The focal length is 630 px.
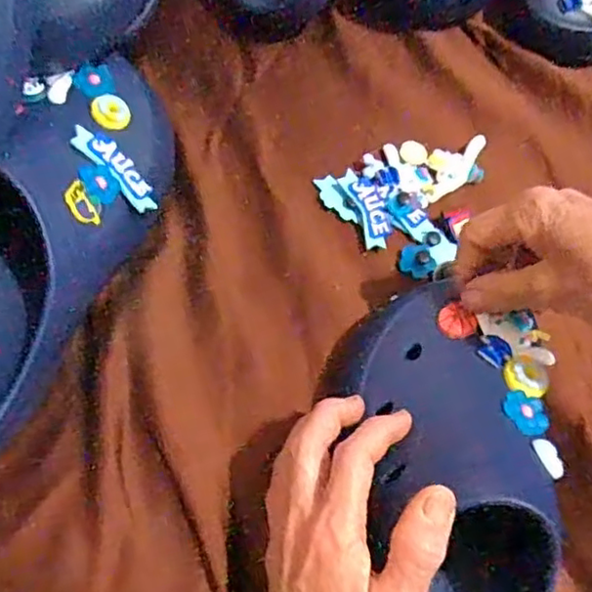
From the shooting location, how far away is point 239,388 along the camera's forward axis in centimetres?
39.4

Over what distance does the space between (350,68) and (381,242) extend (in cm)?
16.5

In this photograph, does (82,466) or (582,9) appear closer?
(82,466)

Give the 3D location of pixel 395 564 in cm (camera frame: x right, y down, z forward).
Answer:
(4.2, 11.4, 26.8)

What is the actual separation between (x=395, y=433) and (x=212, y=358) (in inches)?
5.39

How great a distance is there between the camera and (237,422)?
38.4 centimetres

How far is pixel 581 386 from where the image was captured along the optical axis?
40.9 cm

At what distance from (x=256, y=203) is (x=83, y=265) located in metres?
0.127

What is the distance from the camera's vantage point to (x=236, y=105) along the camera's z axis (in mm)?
487

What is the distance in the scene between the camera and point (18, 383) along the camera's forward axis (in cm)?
37.7

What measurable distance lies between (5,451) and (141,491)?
8.2 cm

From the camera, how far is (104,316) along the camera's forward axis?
1.309ft

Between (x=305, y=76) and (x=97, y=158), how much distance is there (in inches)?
7.77

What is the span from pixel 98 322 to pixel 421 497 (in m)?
0.230

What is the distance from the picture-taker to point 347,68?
50.8cm

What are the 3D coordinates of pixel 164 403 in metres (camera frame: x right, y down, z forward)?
(-0.079, 0.065, 0.381)

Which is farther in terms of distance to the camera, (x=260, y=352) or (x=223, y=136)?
(x=223, y=136)

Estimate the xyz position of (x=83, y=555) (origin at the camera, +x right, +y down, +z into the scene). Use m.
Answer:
(-0.117, 0.142, 0.346)

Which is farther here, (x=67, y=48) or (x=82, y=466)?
(x=67, y=48)

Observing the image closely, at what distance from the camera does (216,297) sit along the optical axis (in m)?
0.418

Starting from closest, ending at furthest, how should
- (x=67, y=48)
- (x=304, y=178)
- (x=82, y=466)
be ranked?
1. (x=82, y=466)
2. (x=67, y=48)
3. (x=304, y=178)

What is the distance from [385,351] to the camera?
0.365 m

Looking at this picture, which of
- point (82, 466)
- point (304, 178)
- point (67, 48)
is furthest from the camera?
point (304, 178)
